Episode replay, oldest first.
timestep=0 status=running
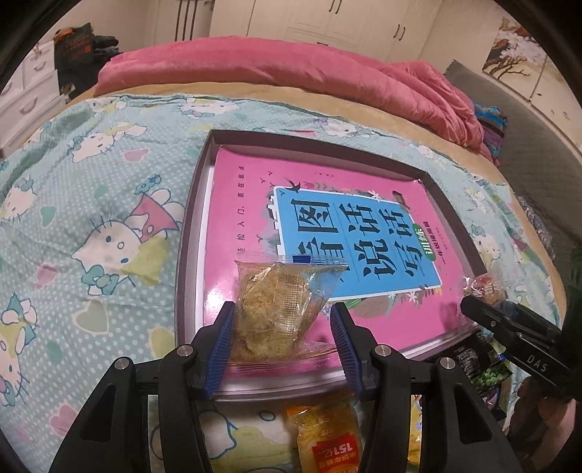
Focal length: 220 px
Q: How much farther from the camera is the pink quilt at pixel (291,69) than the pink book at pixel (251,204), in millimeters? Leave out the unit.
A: 214
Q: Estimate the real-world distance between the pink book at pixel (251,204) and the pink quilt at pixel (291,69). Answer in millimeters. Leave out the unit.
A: 441
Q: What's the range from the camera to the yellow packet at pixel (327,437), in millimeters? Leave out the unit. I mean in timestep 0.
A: 88
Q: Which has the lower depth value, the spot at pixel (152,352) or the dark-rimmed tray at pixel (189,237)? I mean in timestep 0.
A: spot at pixel (152,352)
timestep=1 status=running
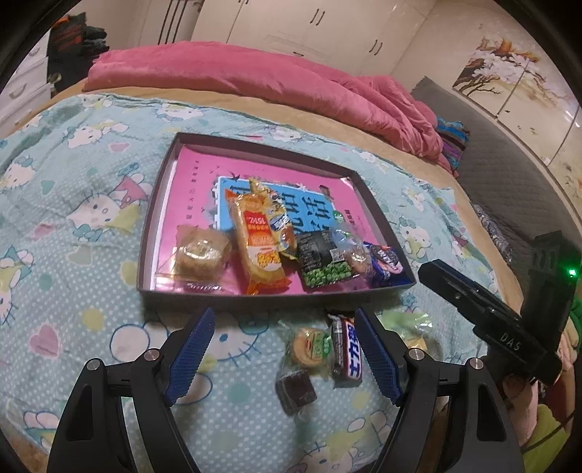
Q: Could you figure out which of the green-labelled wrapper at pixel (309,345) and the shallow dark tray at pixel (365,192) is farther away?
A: shallow dark tray
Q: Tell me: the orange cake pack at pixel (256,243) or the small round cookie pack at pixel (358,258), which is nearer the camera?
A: orange cake pack
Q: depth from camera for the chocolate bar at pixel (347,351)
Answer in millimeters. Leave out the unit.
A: 186
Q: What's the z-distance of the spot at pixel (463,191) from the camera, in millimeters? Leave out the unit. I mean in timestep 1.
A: 1081
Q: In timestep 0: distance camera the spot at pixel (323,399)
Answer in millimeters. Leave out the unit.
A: 104
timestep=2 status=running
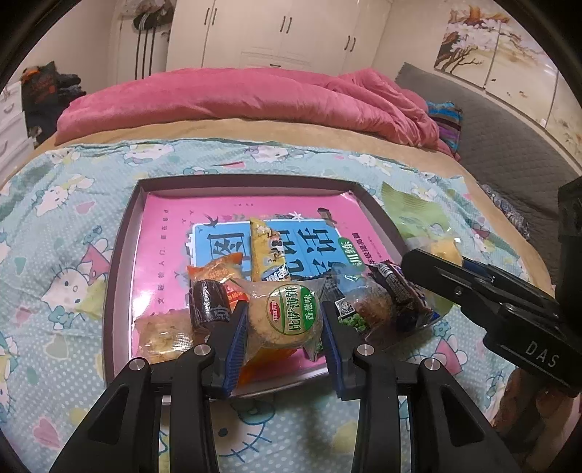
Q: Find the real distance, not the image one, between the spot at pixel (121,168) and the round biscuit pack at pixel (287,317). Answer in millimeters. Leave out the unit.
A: 344
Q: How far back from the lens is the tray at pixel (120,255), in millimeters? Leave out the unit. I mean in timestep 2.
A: 156
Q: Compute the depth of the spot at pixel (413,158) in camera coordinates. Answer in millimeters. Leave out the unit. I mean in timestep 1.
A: 827
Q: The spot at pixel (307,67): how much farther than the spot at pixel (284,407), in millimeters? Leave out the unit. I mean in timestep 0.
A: 303
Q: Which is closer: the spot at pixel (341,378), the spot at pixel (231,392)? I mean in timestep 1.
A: spot at pixel (231,392)
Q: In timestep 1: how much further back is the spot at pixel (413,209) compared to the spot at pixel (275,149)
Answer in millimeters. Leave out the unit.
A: 130
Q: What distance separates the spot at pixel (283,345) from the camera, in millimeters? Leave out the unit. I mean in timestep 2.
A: 101
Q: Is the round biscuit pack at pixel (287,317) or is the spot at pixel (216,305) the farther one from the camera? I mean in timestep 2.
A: spot at pixel (216,305)
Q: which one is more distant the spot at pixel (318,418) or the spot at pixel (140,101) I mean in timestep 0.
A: spot at pixel (140,101)
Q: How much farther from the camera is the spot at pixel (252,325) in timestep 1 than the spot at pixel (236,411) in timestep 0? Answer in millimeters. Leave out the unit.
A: 79
